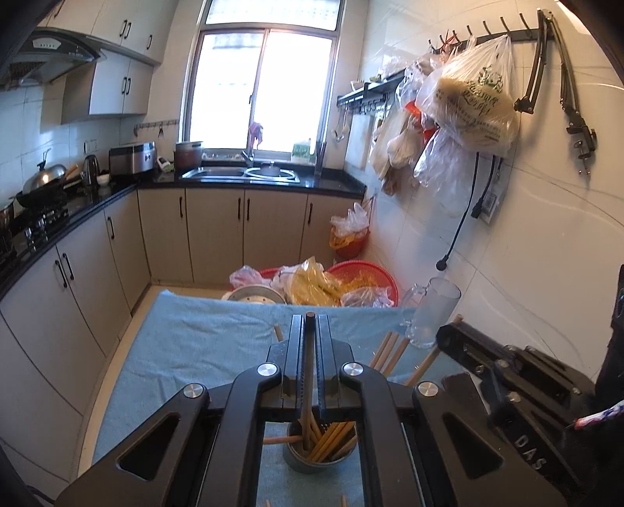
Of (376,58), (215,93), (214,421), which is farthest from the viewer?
(215,93)

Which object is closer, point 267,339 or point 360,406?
point 360,406

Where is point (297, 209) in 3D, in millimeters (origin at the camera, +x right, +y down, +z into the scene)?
(-75, -295, 1390)

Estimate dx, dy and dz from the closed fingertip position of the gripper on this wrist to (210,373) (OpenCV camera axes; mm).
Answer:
(-175, 163, 229)

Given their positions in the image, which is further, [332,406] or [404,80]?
[404,80]

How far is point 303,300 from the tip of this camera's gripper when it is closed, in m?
0.71

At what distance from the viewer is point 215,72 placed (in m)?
1.38

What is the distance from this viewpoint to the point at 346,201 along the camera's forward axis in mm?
1395

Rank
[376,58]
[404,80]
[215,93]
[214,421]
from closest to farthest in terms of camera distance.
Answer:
1. [214,421]
2. [404,80]
3. [376,58]
4. [215,93]

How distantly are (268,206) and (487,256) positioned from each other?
1147 millimetres

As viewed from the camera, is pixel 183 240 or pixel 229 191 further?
pixel 183 240

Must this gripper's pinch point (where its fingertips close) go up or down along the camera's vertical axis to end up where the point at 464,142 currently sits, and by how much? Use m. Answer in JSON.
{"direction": "up", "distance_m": 0.320}

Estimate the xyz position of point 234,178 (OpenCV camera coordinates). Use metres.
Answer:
(-0.451, -0.489, 1.335)

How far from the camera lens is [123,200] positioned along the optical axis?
3.349ft

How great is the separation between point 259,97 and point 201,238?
3.885ft

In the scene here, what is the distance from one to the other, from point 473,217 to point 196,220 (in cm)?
139.3

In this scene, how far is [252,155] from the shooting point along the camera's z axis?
5.316 feet

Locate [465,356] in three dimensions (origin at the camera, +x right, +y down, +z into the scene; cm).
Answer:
(8.6, 5.3, 10.4)

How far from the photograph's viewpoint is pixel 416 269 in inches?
33.36

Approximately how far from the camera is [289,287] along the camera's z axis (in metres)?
0.88

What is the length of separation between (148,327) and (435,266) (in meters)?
0.84

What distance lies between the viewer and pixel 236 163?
5.434ft

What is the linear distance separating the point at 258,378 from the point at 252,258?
4.886 feet

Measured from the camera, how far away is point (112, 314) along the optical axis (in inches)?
38.16

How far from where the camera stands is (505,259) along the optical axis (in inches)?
17.59

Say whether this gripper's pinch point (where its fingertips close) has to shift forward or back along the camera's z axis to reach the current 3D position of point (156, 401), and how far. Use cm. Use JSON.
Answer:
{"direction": "forward", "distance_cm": 14.7}

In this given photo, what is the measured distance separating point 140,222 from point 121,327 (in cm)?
67.5
